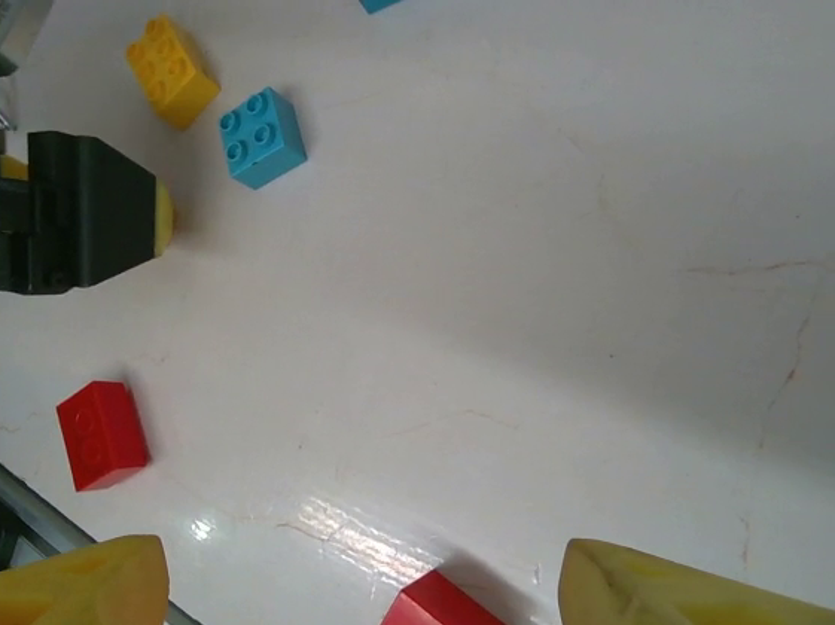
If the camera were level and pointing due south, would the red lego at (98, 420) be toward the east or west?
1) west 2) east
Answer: 2
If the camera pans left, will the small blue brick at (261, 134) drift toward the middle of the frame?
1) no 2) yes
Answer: 2
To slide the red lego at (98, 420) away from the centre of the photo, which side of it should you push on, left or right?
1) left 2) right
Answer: 2
